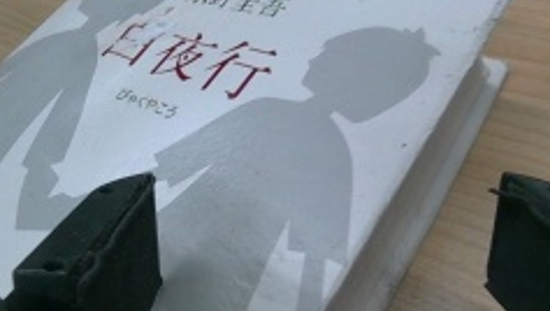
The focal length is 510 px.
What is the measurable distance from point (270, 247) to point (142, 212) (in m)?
0.02

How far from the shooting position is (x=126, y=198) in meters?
0.08

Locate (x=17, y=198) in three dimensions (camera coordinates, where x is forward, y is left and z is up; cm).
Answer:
(12.5, 6.4, -1.1)

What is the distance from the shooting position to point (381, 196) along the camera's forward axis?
0.303 feet

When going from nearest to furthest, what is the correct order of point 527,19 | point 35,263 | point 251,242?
point 35,263, point 251,242, point 527,19

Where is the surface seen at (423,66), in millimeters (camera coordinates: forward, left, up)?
(110, -32, 19)

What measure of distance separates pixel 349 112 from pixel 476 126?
0.07 metres

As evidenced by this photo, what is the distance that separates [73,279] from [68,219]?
0.055 ft

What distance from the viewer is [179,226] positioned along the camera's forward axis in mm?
102

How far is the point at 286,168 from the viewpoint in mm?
102

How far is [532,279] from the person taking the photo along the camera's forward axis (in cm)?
7.6

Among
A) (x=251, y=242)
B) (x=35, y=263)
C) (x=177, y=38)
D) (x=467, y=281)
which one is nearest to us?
(x=35, y=263)

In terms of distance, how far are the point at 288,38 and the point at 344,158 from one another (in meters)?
0.05

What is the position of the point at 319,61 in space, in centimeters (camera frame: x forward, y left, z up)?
(13.2, -1.2, 2.4)

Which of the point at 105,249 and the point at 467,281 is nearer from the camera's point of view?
the point at 105,249

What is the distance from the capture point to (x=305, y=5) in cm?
14.1

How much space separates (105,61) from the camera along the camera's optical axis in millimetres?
158

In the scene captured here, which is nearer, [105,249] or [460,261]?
[105,249]

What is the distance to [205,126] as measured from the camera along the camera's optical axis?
12.1cm

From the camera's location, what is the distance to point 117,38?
164 millimetres

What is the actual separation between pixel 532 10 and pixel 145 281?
16.4 cm

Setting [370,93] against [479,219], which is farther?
[479,219]
